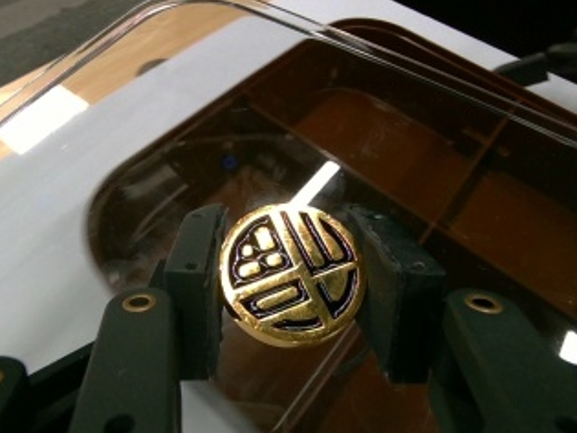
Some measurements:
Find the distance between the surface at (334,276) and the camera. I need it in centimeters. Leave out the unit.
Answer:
9.0
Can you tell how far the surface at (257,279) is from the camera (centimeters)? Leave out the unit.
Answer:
8.9
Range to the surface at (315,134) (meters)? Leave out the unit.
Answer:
0.291
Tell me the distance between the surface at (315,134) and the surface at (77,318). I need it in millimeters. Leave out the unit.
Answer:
195
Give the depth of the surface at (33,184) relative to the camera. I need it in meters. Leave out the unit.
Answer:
0.241
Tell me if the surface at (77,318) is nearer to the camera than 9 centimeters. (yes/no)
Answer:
No.
